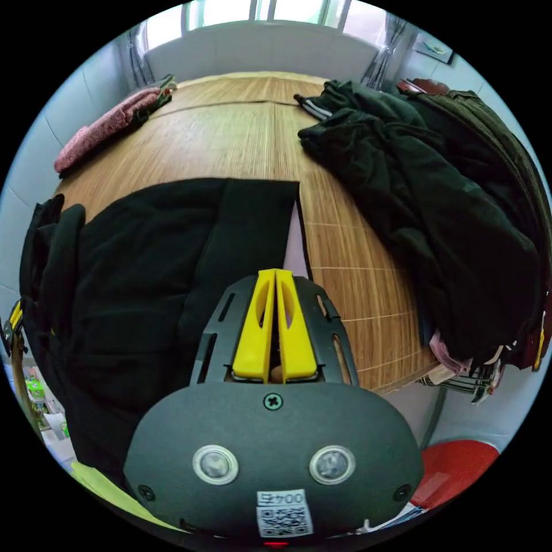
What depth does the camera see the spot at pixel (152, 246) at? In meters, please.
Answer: 0.166 meters
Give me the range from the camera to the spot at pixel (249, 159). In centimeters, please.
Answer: 24.0 centimeters
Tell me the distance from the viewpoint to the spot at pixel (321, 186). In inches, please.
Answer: 9.4 inches
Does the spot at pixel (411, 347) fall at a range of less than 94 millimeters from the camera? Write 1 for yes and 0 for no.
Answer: 0
